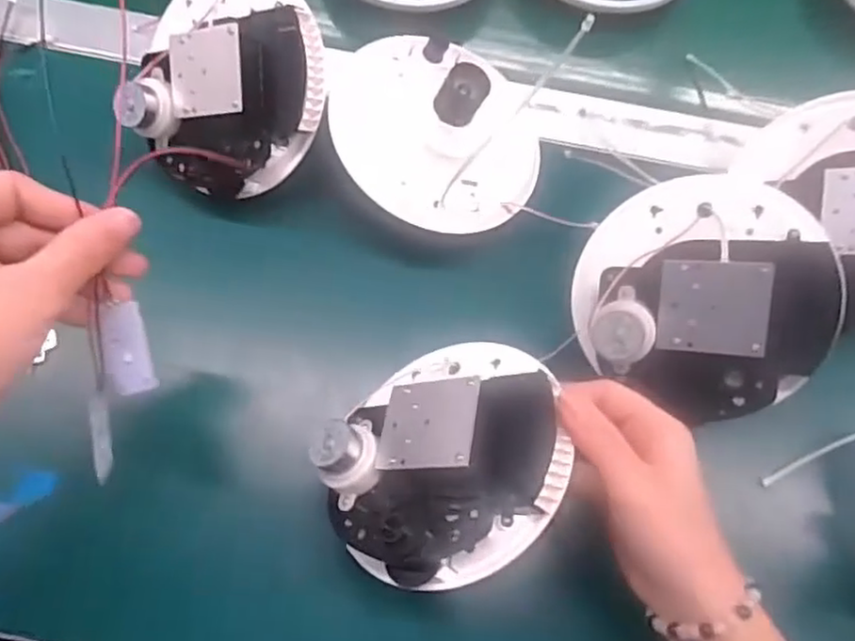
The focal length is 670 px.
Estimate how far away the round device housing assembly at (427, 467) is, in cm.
30.8
